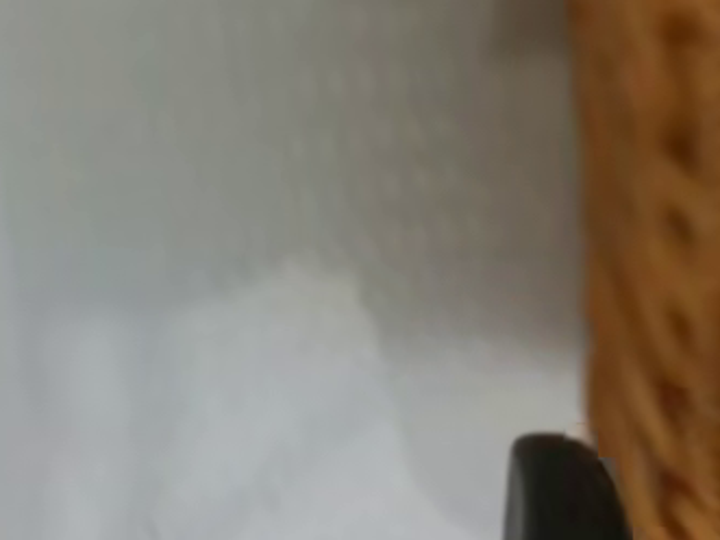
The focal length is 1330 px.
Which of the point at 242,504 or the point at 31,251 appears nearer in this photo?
the point at 31,251

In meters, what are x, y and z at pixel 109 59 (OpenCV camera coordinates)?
(-0.045, -0.038, 0.237)

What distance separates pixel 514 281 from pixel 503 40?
1.97 inches

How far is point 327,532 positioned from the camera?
282 millimetres

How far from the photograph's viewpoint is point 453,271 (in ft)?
0.881

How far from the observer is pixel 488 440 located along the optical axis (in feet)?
0.932

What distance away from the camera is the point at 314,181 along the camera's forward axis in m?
0.255

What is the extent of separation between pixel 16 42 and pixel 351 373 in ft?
0.306

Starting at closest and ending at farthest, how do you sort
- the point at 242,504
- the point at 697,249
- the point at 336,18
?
the point at 697,249 < the point at 336,18 < the point at 242,504

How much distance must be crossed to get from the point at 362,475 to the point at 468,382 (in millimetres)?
30

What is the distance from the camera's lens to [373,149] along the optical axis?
0.255 m

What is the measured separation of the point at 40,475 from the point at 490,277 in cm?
9.8

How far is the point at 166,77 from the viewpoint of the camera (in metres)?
0.240

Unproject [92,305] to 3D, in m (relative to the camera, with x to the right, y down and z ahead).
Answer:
(-0.051, 0.007, 0.252)

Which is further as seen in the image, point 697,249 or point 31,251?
point 31,251

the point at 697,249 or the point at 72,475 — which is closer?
the point at 697,249

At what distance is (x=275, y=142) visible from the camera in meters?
0.250

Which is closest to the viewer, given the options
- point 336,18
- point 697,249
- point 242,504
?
point 697,249

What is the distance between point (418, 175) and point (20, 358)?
84mm

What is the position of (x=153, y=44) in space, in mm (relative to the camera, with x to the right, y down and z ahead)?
(-37, -41, 238)

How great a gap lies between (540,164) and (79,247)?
0.092 m

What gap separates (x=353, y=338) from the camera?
268 millimetres

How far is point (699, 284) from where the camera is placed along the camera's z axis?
178mm
